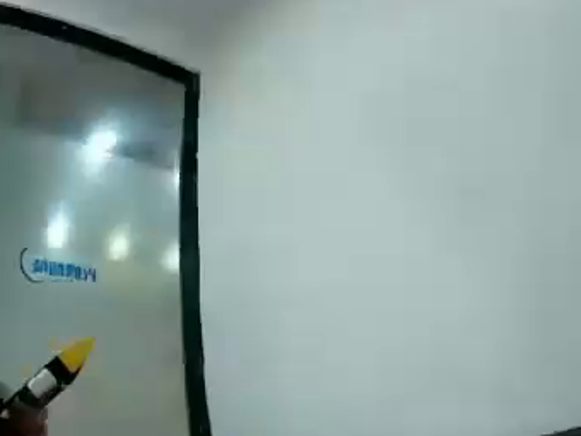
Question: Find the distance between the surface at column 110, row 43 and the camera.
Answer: 1334 millimetres

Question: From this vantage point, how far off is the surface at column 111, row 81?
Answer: 1311 millimetres

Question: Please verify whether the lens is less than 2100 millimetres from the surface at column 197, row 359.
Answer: yes

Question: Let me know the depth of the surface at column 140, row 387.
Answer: 911 millimetres

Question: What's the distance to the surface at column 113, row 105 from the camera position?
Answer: 1270 millimetres

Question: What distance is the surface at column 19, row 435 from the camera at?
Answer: 260 millimetres

